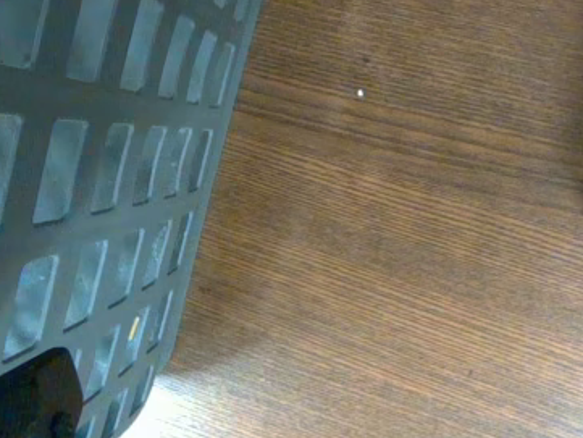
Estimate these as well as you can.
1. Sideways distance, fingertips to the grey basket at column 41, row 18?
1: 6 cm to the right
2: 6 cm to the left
2
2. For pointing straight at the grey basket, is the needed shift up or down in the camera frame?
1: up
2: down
1
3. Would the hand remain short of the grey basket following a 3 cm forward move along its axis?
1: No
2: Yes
2
